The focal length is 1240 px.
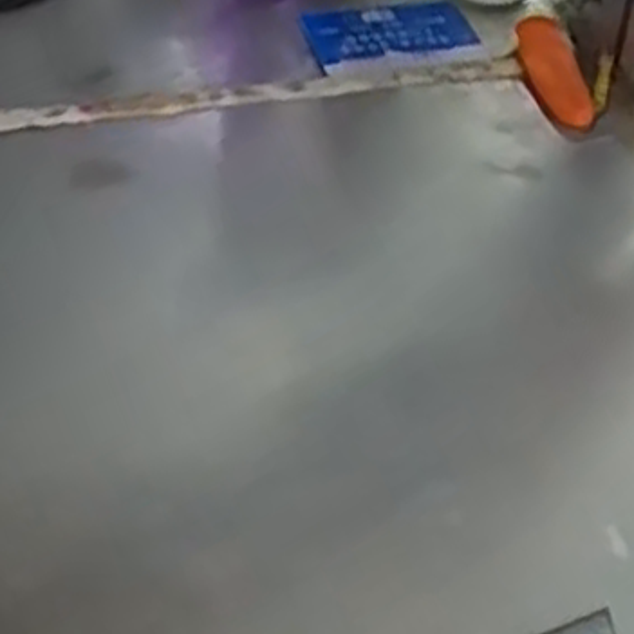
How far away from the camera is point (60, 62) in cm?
62.8

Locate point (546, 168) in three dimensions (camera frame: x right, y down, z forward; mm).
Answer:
(104, -68, 560)

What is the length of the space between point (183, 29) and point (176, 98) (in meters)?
0.089

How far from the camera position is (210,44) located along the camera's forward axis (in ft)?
2.023

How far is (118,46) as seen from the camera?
62.7 cm

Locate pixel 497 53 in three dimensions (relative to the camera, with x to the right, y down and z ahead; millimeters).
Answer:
(90, -132, 607)

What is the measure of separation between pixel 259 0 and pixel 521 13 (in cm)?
13.6

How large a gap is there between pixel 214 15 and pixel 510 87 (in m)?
0.158

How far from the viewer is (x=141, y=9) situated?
25.08 inches

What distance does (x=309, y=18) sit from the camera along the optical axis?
0.611 meters

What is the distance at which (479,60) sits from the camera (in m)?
0.600

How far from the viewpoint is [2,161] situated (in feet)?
1.764

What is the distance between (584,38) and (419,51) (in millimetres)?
84

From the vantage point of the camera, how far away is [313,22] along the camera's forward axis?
0.609 metres

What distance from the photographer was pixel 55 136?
54.0 centimetres

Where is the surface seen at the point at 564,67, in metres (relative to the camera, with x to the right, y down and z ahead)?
(0.120, -0.121, 0.592)
